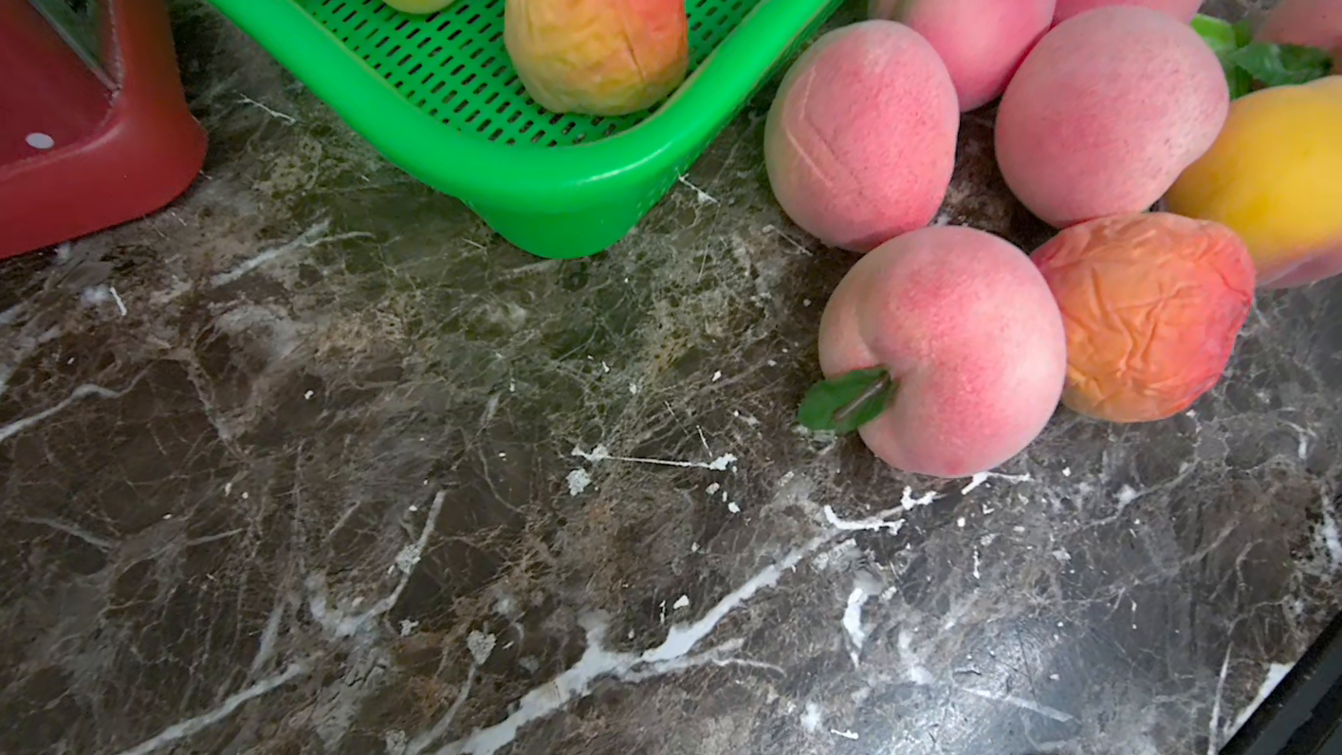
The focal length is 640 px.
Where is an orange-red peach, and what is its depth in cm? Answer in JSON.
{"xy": [1149, 278], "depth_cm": 22.0}
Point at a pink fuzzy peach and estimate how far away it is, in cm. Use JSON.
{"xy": [865, 104], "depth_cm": 22.4}
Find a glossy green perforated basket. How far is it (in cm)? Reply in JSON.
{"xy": [561, 179], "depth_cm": 16.5}
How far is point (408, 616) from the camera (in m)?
0.223
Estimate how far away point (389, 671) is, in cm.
21.8
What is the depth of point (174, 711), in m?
0.207
